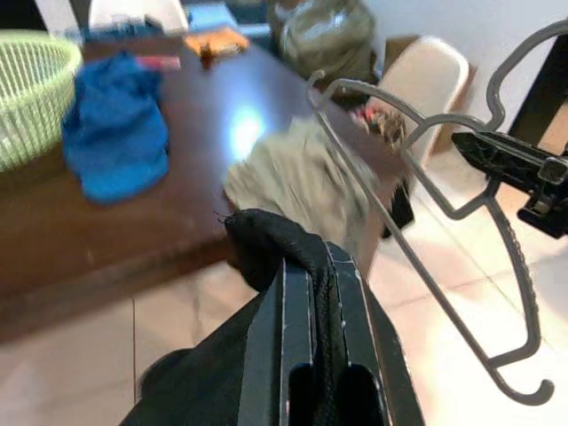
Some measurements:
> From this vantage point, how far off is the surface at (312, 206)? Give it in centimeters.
37.5 centimeters
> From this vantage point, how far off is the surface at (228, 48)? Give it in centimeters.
78.1 centimeters
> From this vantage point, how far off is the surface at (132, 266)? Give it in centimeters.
34.1 centimeters
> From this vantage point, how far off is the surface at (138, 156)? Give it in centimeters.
43.3 centimeters
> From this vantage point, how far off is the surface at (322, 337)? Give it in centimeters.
7.1 centimeters
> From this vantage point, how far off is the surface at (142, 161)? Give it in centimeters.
43.0 centimeters
